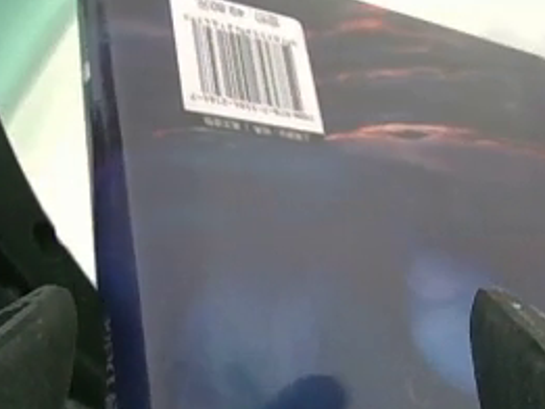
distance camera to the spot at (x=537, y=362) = 0.111 m
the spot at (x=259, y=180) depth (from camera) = 0.168 m
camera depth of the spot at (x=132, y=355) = 0.137 m
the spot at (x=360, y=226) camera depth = 0.178 m
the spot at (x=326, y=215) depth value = 0.174 m
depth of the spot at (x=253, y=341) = 0.150 m
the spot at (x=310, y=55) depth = 0.193 m
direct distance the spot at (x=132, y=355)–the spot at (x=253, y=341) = 0.024 m
